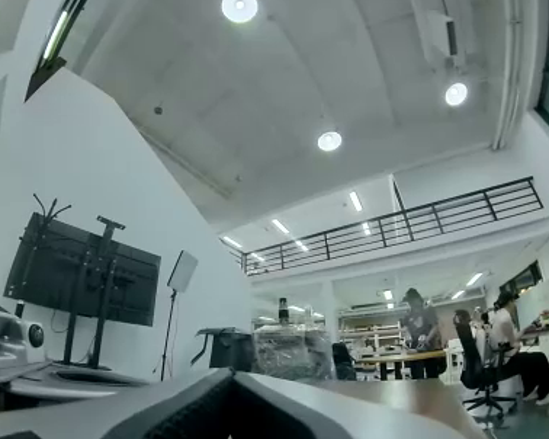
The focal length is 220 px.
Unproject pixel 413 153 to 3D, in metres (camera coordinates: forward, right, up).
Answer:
(5.401, 3.577, 1.779)

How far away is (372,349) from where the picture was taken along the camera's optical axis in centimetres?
387.4

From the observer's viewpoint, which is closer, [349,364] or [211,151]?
[349,364]

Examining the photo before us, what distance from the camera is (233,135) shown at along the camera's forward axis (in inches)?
229.89

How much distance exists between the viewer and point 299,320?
5.873 feet

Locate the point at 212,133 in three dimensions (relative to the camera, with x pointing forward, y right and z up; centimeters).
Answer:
(569.8, -158.2, 236.5)

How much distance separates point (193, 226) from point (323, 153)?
4.73 meters

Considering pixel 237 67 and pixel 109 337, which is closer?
pixel 109 337

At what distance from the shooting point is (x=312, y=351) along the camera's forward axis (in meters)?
1.39

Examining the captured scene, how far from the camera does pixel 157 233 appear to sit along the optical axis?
230.0cm

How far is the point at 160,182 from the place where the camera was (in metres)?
2.64

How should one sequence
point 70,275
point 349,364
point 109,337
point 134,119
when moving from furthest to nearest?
point 134,119 > point 349,364 > point 109,337 > point 70,275

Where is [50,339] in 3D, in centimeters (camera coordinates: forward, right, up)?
(86.2, -150.6, -75.5)

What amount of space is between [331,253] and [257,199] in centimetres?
293.2

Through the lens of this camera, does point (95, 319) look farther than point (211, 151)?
No

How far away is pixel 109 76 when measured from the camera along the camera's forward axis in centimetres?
397.4

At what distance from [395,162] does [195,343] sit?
20.022ft

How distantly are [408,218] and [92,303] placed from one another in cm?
598.8

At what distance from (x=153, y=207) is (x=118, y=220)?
0.54m

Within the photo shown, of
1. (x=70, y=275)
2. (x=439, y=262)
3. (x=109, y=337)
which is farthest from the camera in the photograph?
(x=439, y=262)

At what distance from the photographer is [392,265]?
4538 mm

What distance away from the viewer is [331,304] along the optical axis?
14.787 feet

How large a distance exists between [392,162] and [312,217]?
10.760 feet
